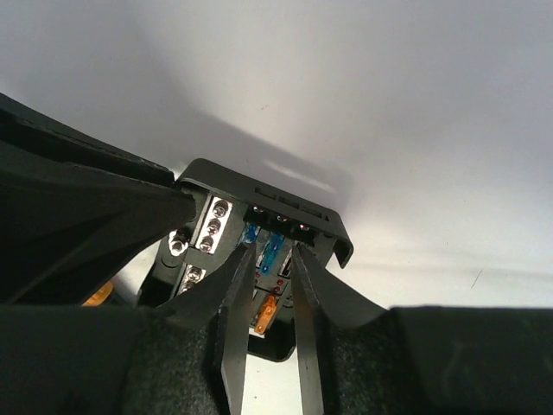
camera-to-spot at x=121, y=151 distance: 14.6 cm
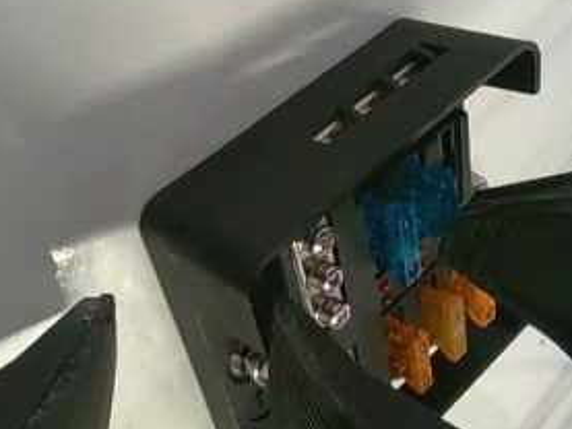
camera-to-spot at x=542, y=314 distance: 16.1 cm
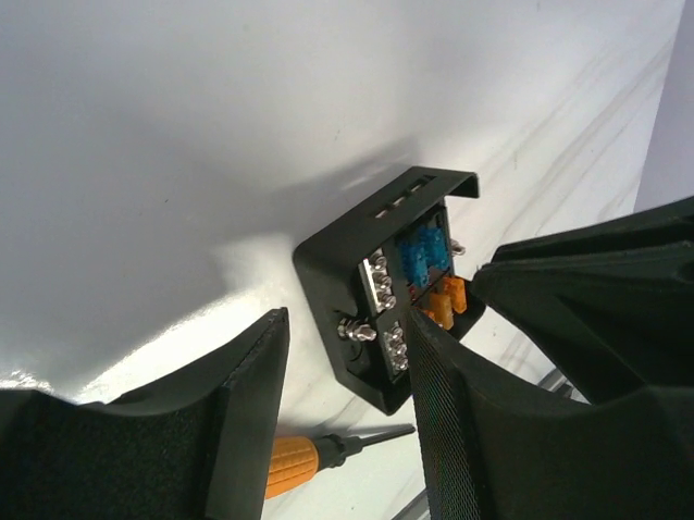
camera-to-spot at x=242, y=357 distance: 9.8 cm
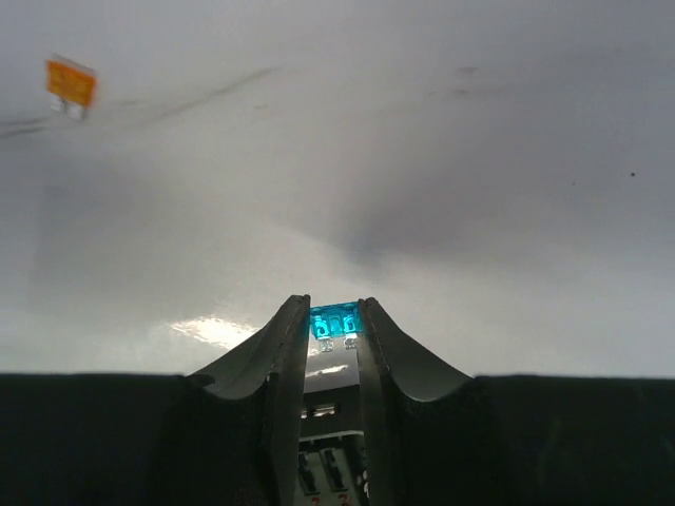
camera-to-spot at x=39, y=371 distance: 21.2 cm
